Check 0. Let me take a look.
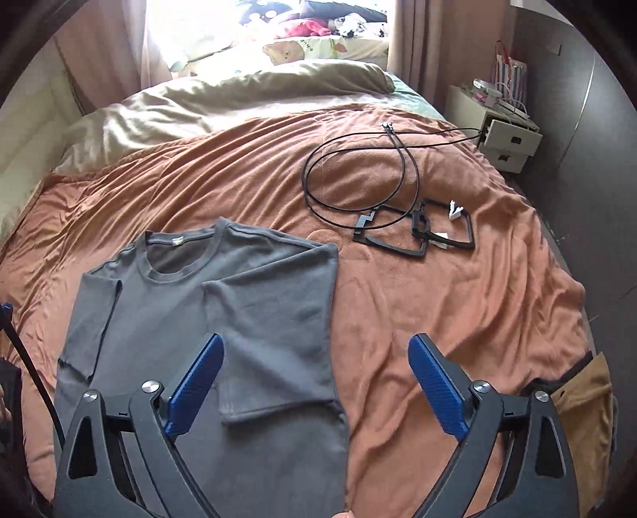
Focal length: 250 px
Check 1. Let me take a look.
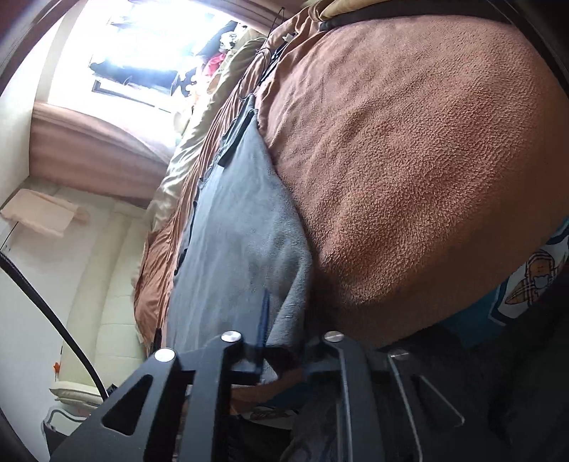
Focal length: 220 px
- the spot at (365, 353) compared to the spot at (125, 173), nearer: The spot at (365, 353).
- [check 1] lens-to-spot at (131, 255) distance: 153 cm.
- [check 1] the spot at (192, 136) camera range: 118 cm.
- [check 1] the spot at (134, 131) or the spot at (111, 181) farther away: The spot at (111, 181).
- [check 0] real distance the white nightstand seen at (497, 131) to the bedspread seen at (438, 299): 104 cm.
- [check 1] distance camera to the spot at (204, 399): 5 cm.
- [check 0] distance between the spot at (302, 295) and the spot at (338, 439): 21 cm.
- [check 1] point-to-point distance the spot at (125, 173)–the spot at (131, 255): 74 cm.
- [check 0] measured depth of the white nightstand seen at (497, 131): 80 cm.
